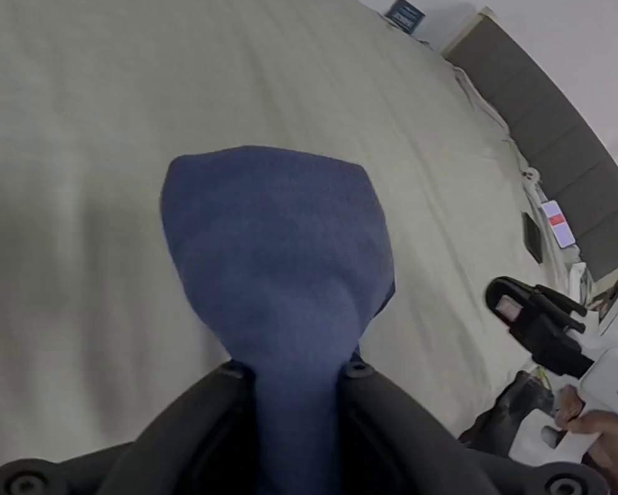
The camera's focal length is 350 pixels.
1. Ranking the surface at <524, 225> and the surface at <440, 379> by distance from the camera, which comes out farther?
the surface at <524, 225>
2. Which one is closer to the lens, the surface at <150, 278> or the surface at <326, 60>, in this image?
the surface at <150, 278>
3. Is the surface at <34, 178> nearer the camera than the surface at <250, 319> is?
no
